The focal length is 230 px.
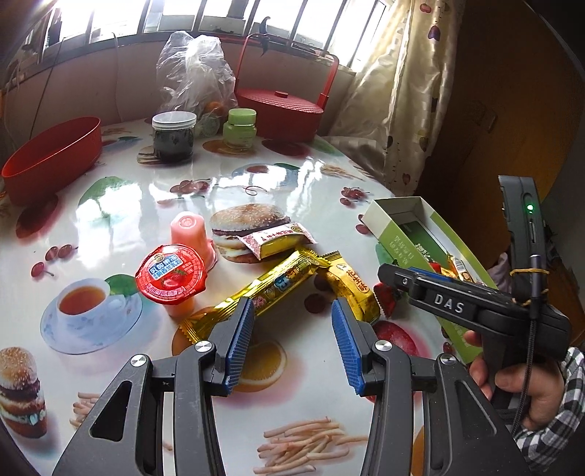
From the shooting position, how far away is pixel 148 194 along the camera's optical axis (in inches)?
8.79

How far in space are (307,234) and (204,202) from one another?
0.401ft

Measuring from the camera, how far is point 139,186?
0.749 ft

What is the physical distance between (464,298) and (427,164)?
969 mm

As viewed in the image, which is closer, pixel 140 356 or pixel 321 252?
pixel 140 356

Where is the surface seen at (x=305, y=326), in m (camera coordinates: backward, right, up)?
(-0.175, 0.012, -0.066)

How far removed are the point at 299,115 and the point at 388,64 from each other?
0.53 m

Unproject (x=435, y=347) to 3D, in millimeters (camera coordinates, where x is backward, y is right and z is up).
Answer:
(-188, 157, -109)

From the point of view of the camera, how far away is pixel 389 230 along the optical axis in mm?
260

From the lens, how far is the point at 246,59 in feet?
1.39

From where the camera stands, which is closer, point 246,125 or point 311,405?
point 311,405

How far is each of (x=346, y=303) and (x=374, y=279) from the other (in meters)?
0.14

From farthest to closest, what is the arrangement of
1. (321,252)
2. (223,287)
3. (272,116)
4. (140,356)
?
(272,116), (321,252), (223,287), (140,356)

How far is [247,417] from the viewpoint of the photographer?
115 mm

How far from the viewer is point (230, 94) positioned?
0.36m

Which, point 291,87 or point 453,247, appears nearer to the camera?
point 453,247

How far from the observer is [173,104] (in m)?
0.30

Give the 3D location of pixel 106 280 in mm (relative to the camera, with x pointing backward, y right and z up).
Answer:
(-143, -157, -30)

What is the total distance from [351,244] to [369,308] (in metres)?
0.10

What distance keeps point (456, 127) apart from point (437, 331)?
909 mm

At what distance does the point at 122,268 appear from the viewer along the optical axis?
15.6 cm

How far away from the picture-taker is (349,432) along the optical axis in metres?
0.12

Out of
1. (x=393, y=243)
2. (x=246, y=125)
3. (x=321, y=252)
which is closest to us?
(x=321, y=252)
